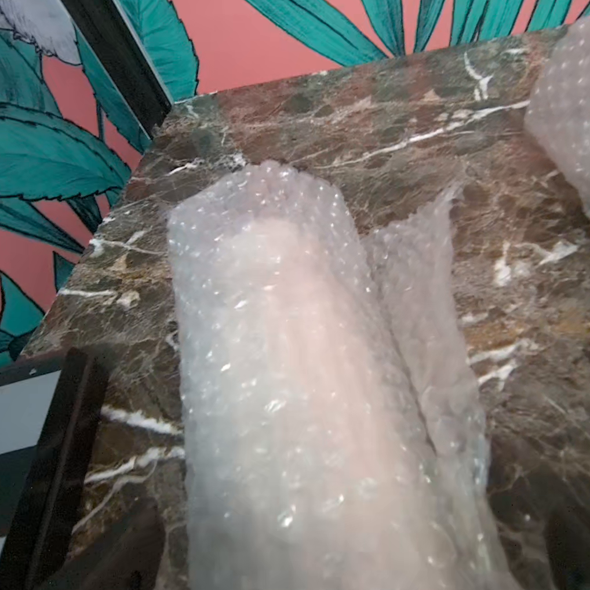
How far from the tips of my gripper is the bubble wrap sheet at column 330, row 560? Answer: 1.1 centimeters away.
